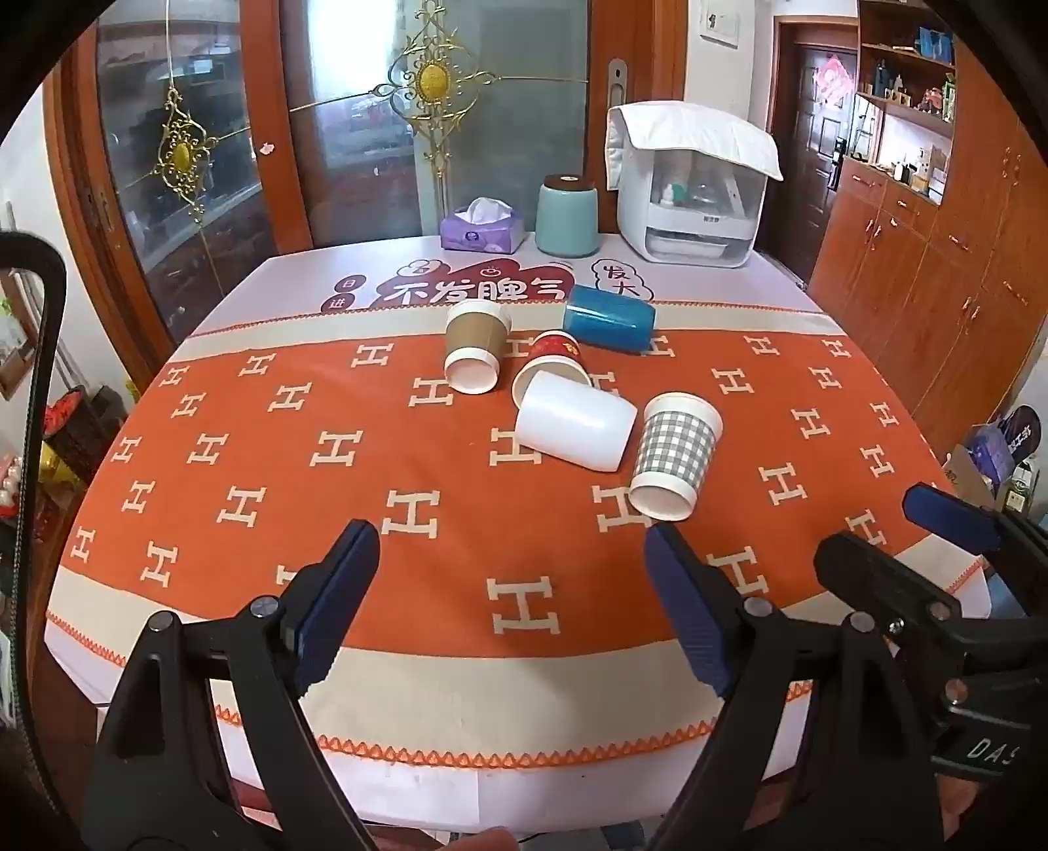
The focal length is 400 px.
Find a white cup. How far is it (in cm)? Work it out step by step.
Position in the image: (569, 421)
Endpoints: (521, 404), (627, 440)
Size in the image = √((627 − 521)² + (440 − 404)²) = 112 px
Actual size ≈ 9.4 cm
Depth = focal length × actual size ÷ size in the image = 400 × 9.4 ÷ 112 = 33.6 cm
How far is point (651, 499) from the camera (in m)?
0.302
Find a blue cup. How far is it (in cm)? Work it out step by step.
Position in the image: (598, 317)
Endpoints: (565, 309), (652, 331)
Size in the image = √((652 − 565)² + (331 − 309)²) = 90 px
Actual size ≈ 10.4 cm
Depth = focal length × actual size ÷ size in the image = 400 × 10.4 ÷ 90 = 46.2 cm
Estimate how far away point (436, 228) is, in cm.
81.4
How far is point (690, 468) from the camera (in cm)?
28.3
